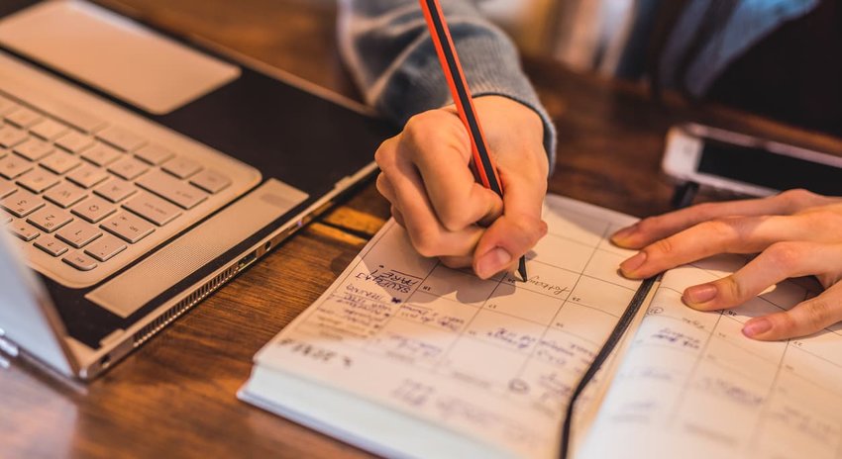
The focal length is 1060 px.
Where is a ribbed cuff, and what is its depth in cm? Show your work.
Pixel: (478, 72)
Opposite edges: (393, 74), (530, 84)
Apparent span = sqrt((530 - 393)**2 + (84 - 74)**2) = 137 px
True span ~ 7.5 cm
Depth = focal length * true span / apparent span = 1060 * 7.5 / 137 = 58.0 cm
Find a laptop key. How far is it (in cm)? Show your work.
Pixel: (172, 189)
Opposite edges: (142, 178), (203, 200)
Apparent span = sqrt((203 - 142)**2 + (200 - 178)**2) = 65 px
True span ~ 3.1 cm
Depth = focal length * true span / apparent span = 1060 * 3.1 / 65 = 50.6 cm
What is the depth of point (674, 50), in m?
0.667
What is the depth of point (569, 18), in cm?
72.8
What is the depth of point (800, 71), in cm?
67.4
